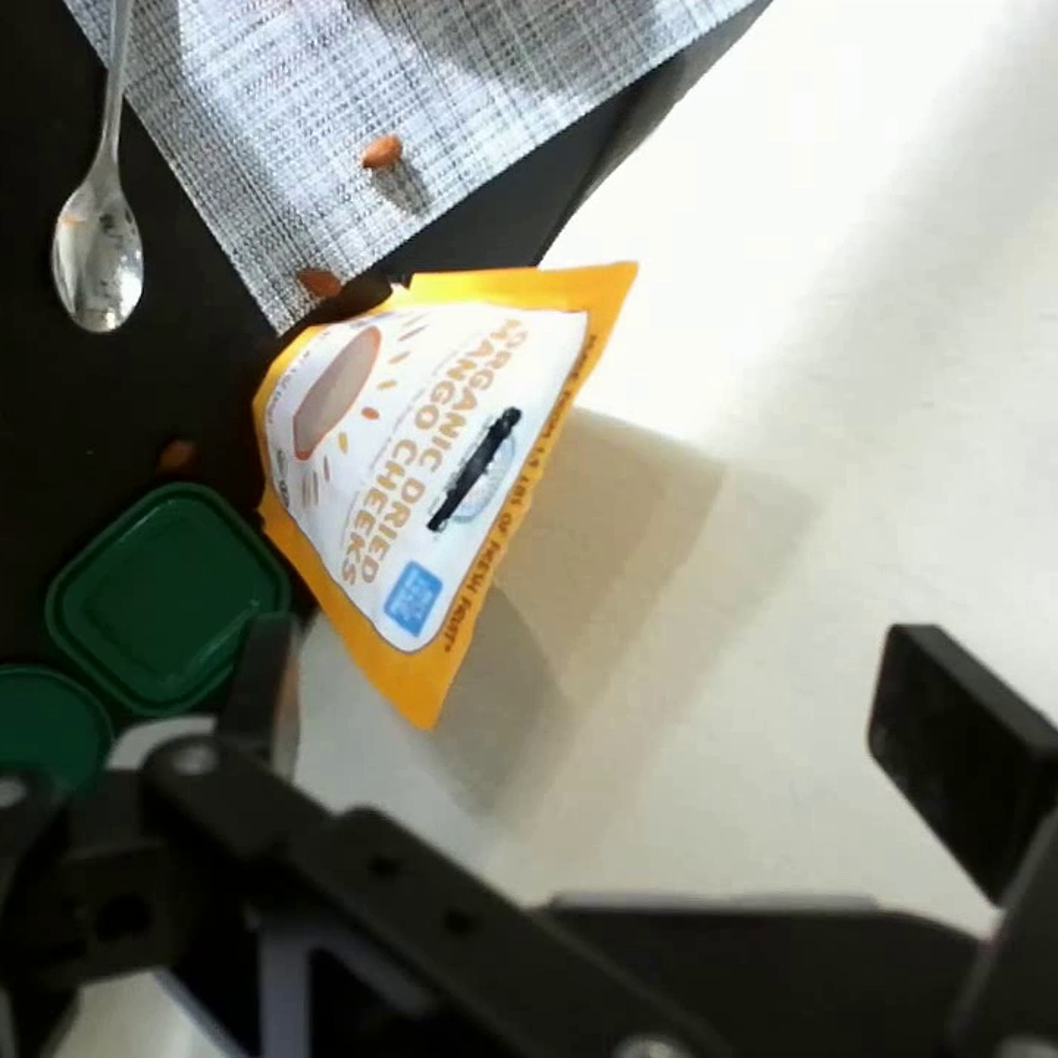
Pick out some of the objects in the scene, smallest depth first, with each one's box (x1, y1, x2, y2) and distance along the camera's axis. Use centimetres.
- orange snack bag: [253, 263, 636, 729], 35.7 cm
- metal spoon: [51, 0, 144, 334], 39.3 cm
- gray woven placemat: [128, 0, 748, 329], 43.3 cm
- green plastic lid: [44, 483, 289, 716], 46.7 cm

